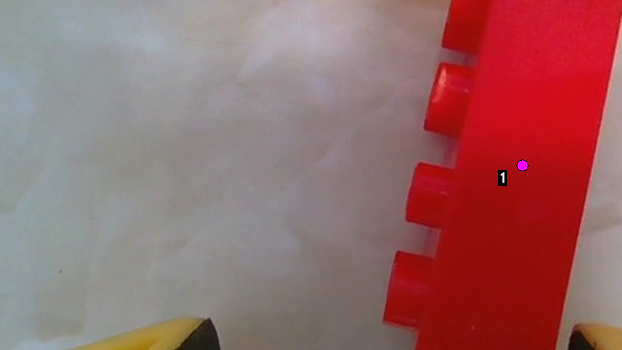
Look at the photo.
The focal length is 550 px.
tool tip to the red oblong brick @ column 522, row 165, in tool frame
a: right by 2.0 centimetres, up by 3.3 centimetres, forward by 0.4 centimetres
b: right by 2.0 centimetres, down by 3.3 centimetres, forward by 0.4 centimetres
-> a
